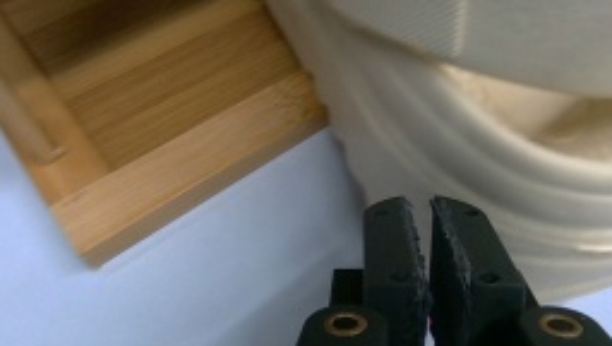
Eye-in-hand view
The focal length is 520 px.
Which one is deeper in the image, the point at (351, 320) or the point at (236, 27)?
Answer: the point at (236, 27)
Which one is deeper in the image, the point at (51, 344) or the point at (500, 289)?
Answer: the point at (51, 344)
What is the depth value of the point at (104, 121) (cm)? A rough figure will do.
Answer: 18 centimeters
